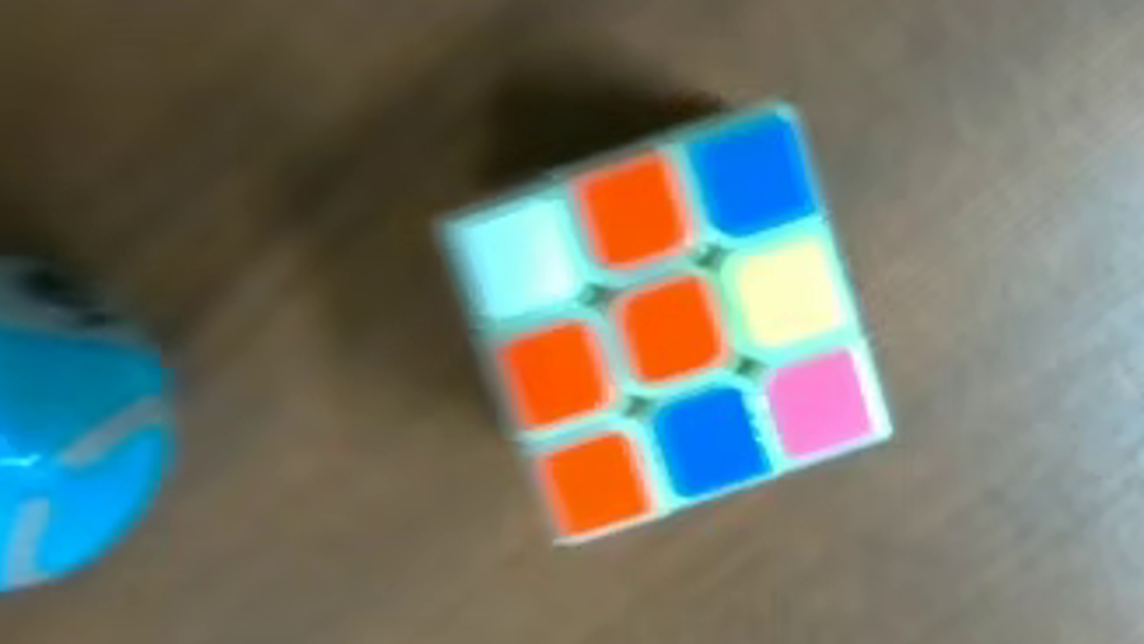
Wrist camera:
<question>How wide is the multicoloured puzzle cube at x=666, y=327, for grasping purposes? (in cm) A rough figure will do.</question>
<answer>6 centimeters.</answer>
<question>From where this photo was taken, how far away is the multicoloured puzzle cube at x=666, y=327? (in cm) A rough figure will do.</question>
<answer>18 centimeters.</answer>
